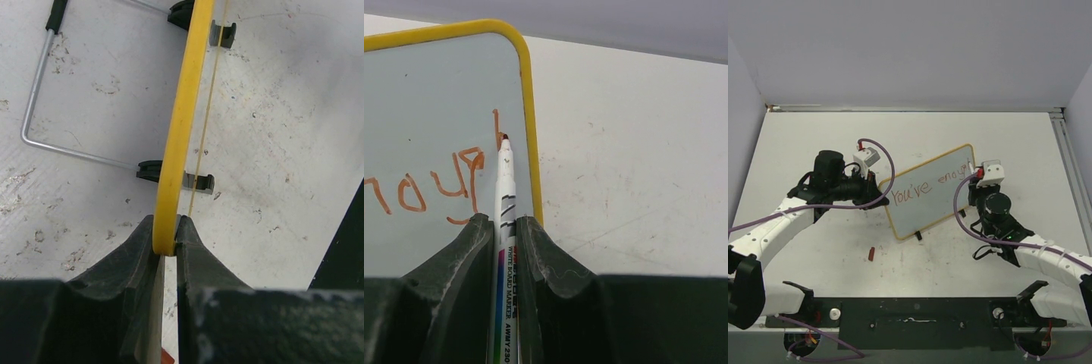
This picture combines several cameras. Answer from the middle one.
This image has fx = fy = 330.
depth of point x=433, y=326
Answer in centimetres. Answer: 4.5 centimetres
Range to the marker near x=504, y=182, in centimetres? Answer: 14.9 centimetres
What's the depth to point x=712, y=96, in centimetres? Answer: 46.5 centimetres
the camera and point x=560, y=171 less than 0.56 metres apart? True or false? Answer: True
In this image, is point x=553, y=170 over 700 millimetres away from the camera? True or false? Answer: False
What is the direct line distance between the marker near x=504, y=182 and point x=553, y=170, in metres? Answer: 0.214 metres
